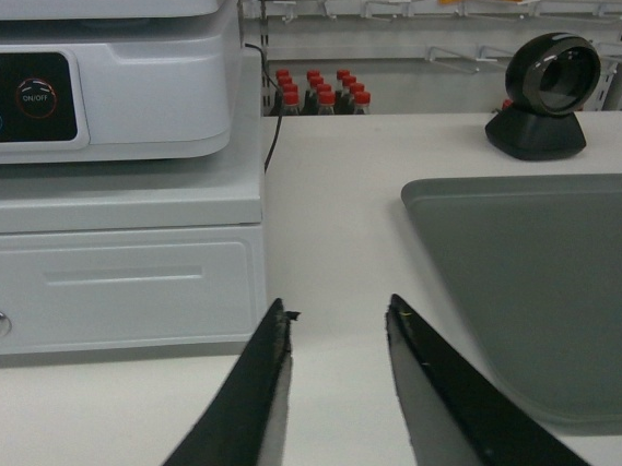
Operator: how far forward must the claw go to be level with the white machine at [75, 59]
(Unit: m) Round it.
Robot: Approx. 0.12 meters.
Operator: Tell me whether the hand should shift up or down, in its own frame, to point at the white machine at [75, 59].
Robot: Up.
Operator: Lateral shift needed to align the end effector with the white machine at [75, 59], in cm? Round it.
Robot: Left: 10 centimeters.
